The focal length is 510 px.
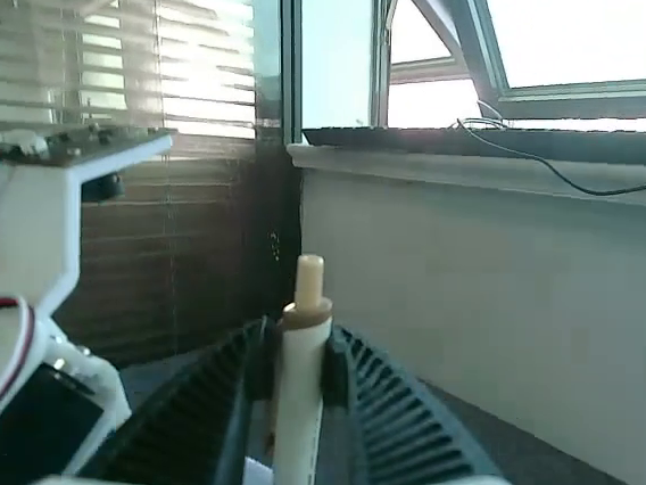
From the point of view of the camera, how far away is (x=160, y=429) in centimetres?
9.1

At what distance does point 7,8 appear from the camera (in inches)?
21.79

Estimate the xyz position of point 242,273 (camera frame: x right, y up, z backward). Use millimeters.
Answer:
(-124, -49, -797)

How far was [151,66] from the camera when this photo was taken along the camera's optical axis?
0.661m

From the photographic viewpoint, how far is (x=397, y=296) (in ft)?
2.206

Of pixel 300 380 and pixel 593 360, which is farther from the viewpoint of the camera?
pixel 593 360

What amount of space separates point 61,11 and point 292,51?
311mm

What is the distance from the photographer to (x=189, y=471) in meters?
0.082

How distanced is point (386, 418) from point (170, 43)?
0.678m

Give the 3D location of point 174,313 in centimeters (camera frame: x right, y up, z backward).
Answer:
(-21.2, -10.2, -73.9)

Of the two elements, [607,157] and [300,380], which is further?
[607,157]

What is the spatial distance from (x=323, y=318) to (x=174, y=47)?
644 millimetres

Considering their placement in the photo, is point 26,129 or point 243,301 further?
point 243,301

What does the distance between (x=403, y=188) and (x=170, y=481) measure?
58.7cm

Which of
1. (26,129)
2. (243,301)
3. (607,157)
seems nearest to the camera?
(607,157)

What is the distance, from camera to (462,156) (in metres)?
0.561

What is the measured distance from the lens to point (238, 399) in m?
0.102

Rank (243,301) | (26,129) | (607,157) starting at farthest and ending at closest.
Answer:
(243,301) > (26,129) > (607,157)

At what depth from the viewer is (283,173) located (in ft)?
2.668

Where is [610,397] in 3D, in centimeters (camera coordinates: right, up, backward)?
(26.2, -14.2, -46.7)

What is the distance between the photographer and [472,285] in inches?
22.78

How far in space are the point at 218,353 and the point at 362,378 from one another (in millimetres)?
32

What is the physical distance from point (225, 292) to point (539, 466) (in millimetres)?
485
